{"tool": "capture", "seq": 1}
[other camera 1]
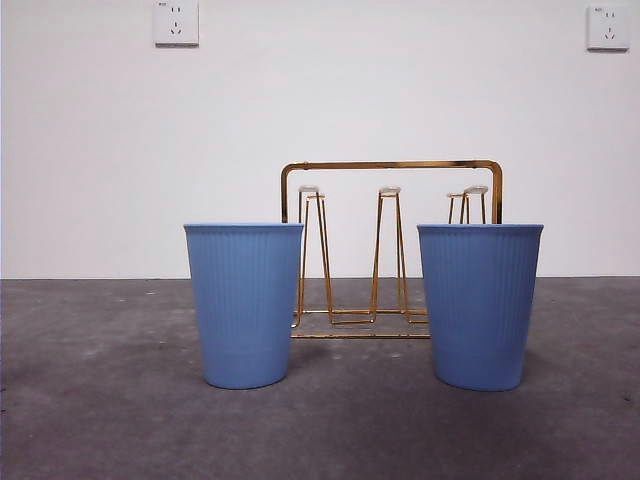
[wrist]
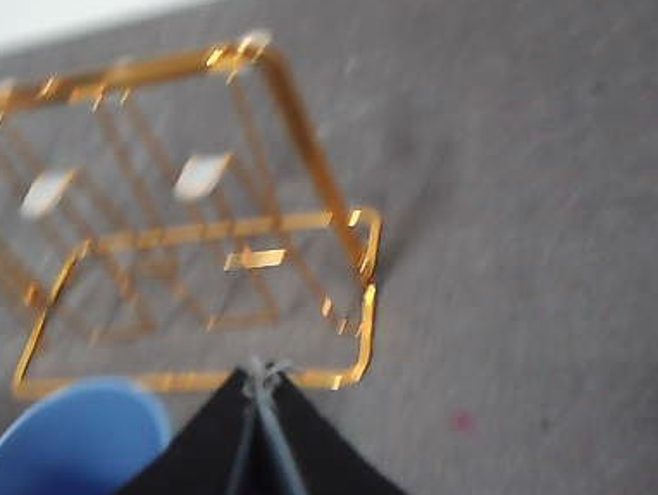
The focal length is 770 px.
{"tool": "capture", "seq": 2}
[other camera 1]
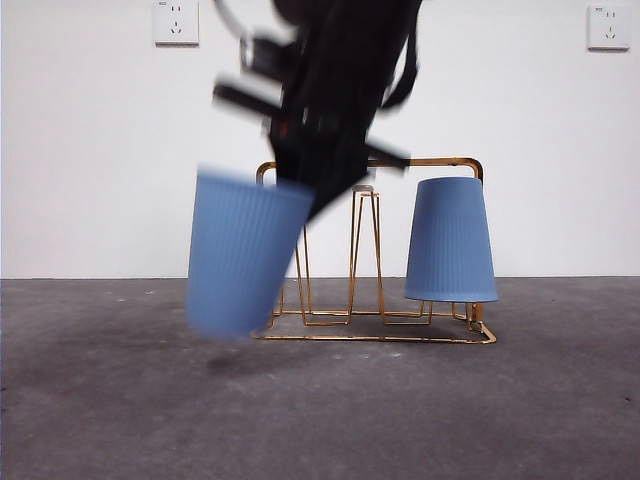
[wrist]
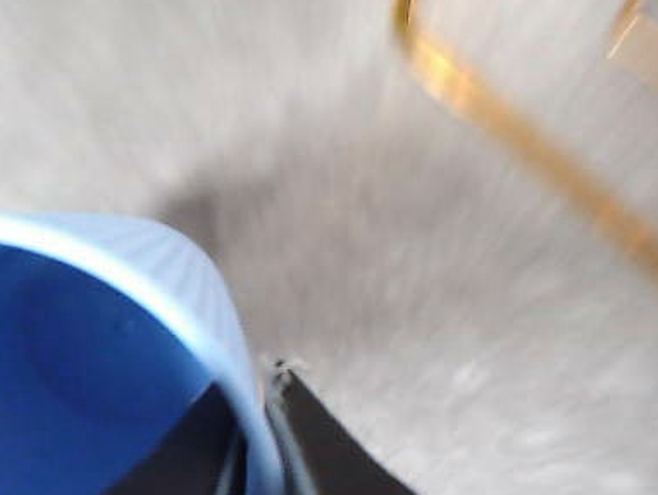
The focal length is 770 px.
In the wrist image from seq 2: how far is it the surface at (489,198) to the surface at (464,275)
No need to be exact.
2cm
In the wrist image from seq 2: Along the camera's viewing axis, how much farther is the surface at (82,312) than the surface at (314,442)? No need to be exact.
9cm
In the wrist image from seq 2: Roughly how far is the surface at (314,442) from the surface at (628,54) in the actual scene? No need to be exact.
15cm
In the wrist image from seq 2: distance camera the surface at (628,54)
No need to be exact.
21cm
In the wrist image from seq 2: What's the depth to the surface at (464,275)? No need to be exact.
22cm
